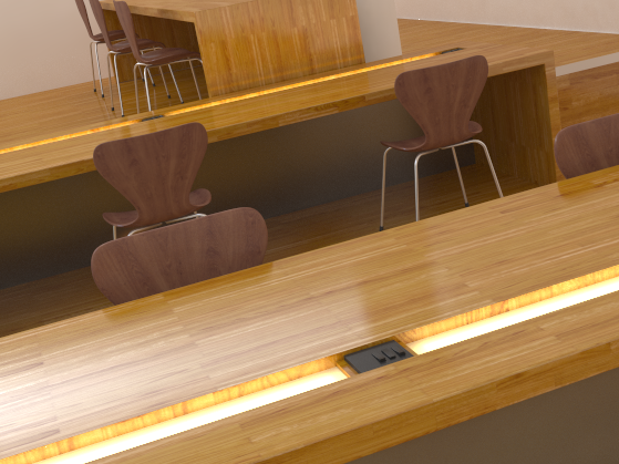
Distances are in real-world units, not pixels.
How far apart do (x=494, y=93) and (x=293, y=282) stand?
2.83m

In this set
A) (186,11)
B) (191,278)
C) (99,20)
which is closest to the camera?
(191,278)

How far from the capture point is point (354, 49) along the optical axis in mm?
4576

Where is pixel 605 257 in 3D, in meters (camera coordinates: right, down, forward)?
(0.54, 0.05, 1.77)

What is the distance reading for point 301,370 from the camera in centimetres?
157

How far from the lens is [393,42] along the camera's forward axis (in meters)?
5.13

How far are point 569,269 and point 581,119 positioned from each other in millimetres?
3508

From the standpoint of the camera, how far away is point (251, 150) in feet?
14.6

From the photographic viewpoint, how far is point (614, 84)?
16.7 ft

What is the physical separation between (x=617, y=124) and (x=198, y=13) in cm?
236

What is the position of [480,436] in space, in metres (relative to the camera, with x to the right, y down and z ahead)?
(0.25, 0.30, 1.43)

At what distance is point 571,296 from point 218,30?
2966 millimetres

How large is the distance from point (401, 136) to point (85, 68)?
12.6 ft

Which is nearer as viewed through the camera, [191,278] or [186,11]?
[191,278]

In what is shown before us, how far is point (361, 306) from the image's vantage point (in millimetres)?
1752

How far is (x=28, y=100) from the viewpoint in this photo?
7294 mm

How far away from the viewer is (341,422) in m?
1.36

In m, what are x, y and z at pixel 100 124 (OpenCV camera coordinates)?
(-0.89, -0.46, 4.18)

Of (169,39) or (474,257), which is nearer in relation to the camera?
(474,257)

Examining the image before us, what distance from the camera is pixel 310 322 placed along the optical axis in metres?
1.72

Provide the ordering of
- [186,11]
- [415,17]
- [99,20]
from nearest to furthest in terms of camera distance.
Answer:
[186,11], [99,20], [415,17]

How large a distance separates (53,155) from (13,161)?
161 mm

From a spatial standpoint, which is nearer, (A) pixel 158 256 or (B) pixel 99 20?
(A) pixel 158 256
